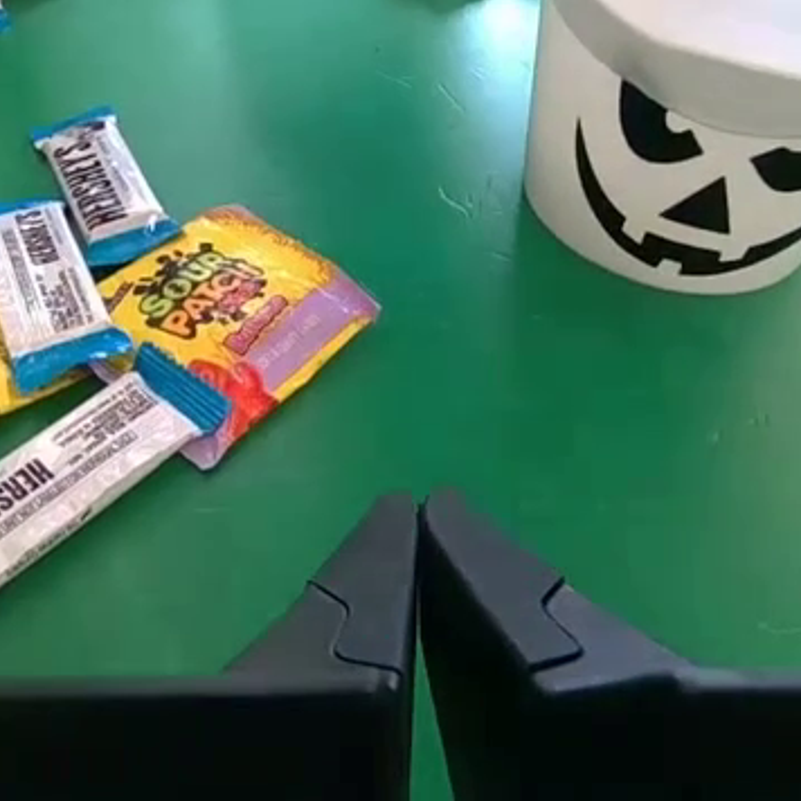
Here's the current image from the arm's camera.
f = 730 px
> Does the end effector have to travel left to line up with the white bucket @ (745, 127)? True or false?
false
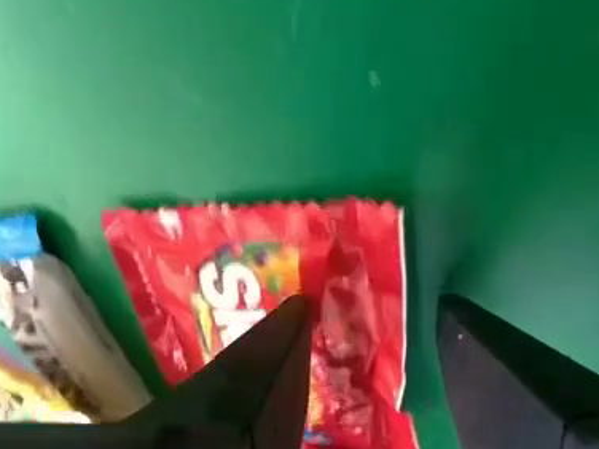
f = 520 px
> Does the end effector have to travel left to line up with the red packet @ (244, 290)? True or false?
true
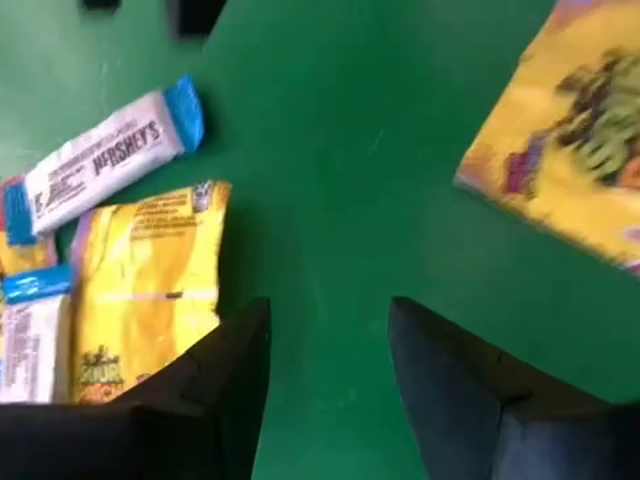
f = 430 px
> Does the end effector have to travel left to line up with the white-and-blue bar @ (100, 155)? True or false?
true
